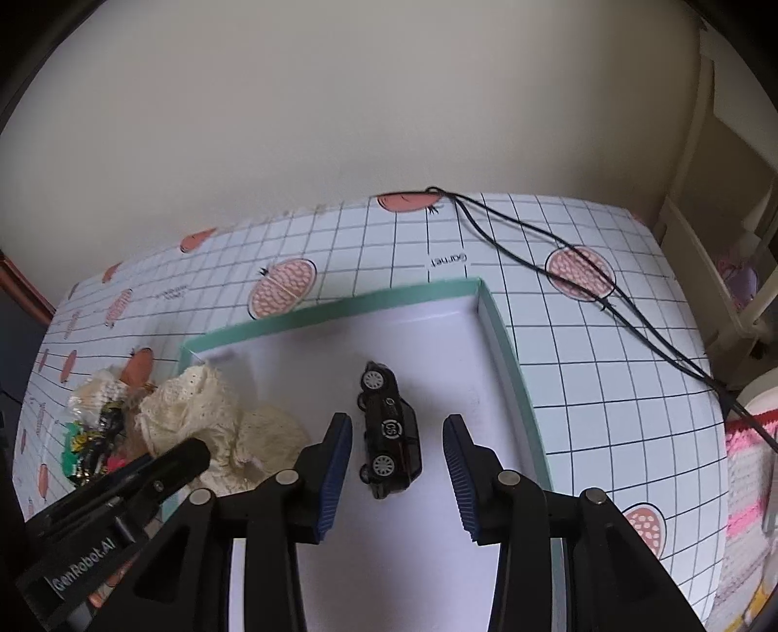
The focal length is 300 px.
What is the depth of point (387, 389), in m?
0.140
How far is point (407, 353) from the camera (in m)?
0.178
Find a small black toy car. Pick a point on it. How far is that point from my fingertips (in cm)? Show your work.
Where the fingertips would meet: pixel (397, 420), depth: about 12.9 cm
Small black toy car: pixel (393, 448), depth: about 12.5 cm
Forward = object depth - fingertip depth = 12.5 - 12.9 = -0.4 cm
Right of the fingertips: about -0.2 cm
Down from the fingertips: about 1.2 cm
Straight-line distance = sqrt(forward^2 + right^2 + down^2) = sqrt((-0.4)^2 + (-0.2)^2 + 1.2^2) = 1.3 cm
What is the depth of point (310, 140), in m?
0.260
